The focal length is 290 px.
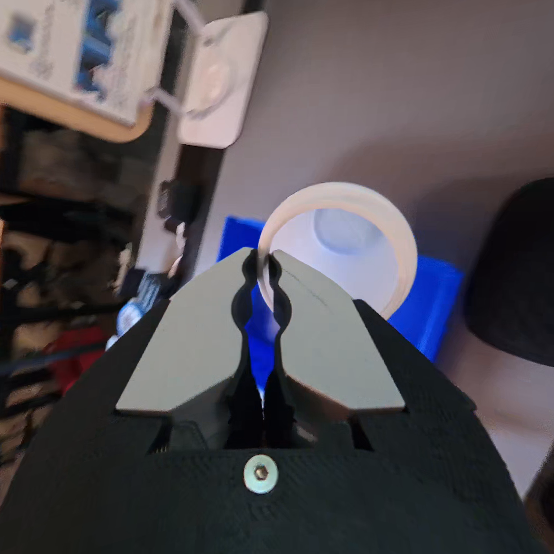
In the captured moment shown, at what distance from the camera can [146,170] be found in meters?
1.761

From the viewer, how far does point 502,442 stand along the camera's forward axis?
34.0cm

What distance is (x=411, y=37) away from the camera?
14.93 inches

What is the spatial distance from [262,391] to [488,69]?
476mm

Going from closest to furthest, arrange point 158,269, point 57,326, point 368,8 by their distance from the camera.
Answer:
point 368,8 → point 158,269 → point 57,326

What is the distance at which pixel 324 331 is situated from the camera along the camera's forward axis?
0.084 metres

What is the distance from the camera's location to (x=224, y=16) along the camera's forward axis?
1.774 ft

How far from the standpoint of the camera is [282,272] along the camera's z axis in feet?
0.357

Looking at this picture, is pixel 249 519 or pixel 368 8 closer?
pixel 249 519

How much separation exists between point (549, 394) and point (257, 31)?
660mm

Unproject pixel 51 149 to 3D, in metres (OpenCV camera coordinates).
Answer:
(-2.007, -1.135, 2.464)

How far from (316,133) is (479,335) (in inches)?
13.77

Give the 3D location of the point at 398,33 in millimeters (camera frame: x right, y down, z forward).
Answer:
(158, -321, 387)

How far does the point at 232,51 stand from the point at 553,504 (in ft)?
4.507

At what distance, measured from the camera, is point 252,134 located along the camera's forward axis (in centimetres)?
51.2

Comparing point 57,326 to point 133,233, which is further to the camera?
point 57,326

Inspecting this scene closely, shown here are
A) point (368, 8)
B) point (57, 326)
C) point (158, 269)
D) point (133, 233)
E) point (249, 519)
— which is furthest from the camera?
point (57, 326)

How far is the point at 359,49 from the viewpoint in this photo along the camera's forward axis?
1.356ft

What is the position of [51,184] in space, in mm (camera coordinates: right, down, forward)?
(-1806, -739, 2218)

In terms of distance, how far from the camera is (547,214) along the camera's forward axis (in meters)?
0.303

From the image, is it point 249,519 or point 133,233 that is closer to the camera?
point 249,519

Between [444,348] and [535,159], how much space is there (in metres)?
0.228

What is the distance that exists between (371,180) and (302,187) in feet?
0.348
